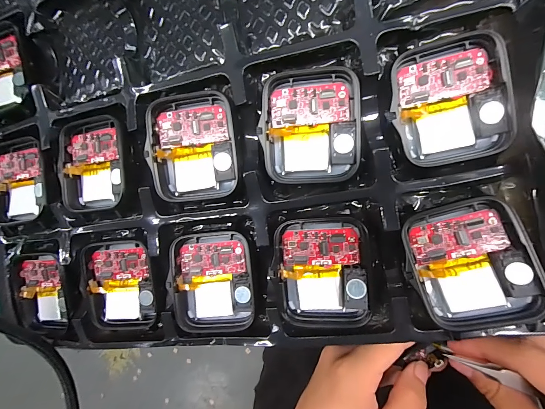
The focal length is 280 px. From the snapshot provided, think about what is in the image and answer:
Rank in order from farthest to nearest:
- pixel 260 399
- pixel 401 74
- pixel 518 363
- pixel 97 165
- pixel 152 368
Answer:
pixel 152 368 → pixel 260 399 → pixel 518 363 → pixel 97 165 → pixel 401 74

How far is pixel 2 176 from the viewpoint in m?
0.144

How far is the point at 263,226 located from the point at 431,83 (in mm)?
82

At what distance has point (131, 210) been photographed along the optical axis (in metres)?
0.128

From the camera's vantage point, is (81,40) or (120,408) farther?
(120,408)

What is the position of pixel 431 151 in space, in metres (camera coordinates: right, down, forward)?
(0.060, -0.020, 0.104)

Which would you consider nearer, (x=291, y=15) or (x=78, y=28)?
(x=291, y=15)

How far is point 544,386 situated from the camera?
0.147 meters

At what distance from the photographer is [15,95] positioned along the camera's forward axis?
0.453 ft

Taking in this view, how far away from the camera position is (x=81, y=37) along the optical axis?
134 mm

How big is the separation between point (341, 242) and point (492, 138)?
0.066 m

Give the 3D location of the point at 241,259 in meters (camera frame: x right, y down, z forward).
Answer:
(-0.014, 0.024, 0.121)

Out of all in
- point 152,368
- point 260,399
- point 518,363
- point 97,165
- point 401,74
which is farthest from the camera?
point 152,368

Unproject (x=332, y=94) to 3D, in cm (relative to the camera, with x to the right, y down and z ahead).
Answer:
(2.3, -4.2, 10.6)

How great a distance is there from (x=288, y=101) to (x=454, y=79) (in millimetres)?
60

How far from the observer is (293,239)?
11.2 centimetres

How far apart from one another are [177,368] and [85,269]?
0.975m

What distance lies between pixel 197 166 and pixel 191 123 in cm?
1.7

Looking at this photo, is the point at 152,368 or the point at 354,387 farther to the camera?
the point at 152,368

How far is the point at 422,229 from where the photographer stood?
10.5 cm

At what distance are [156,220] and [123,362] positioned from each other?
3.530 feet

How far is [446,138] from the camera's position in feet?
0.335

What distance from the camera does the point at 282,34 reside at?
111 mm
